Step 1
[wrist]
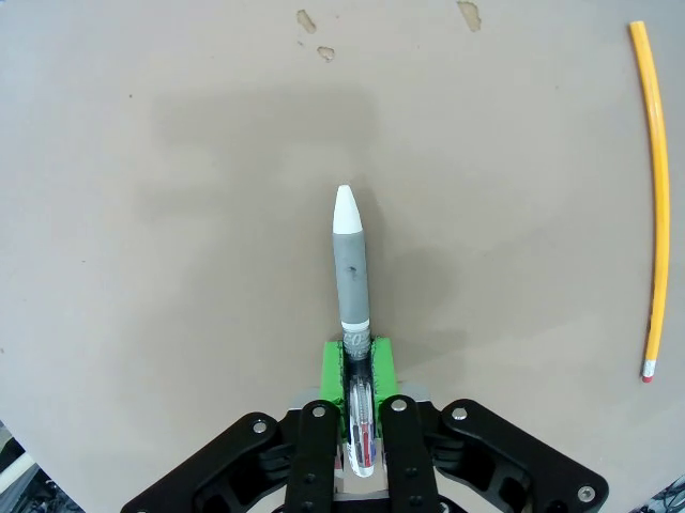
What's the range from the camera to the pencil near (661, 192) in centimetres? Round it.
Its depth is about 13 cm.
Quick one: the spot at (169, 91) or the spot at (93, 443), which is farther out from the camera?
The spot at (93, 443) is deeper.
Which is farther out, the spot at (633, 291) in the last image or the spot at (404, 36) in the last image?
Farther: the spot at (633, 291) in the last image
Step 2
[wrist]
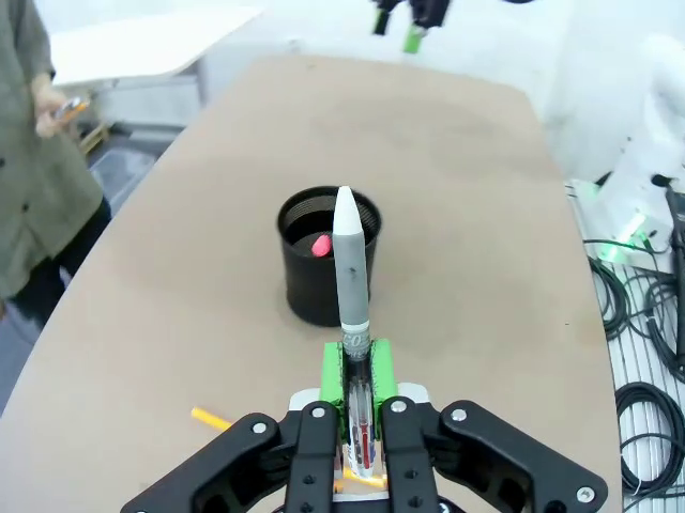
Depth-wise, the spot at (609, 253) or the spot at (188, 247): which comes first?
The spot at (188, 247), by the look of it.
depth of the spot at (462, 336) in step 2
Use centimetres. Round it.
Looks like 35 cm.
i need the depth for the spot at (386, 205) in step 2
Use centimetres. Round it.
The spot at (386, 205) in step 2 sits about 46 cm away.
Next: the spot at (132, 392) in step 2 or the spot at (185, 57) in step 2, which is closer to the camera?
The spot at (132, 392) in step 2 sits closer.
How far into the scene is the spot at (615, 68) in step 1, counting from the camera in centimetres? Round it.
It's about 12 cm away.
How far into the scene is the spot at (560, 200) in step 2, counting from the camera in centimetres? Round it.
I'd say 48 cm.
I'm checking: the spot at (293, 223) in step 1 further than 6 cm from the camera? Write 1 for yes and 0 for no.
1
